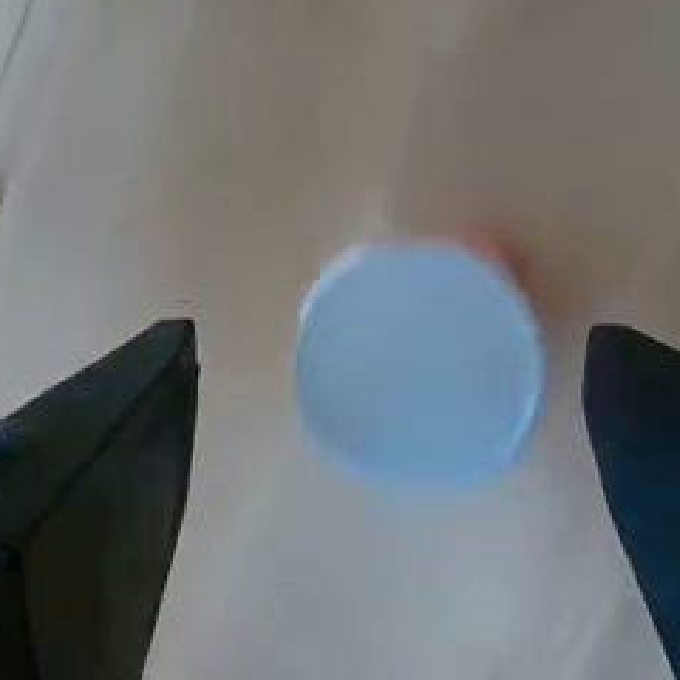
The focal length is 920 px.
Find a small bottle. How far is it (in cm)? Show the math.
Pixel: (412, 364)
Edge pixels: (419, 236), (419, 485)
Apparent size = 485 - 236 = 249 px
Physical size ≈ 2.6 cm
Depth = focal length · physical size / apparent size = 920 · 2.6 / 249 = 9.6 cm
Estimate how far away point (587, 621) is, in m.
0.15
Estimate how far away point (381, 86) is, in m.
0.16
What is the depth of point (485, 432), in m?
0.09
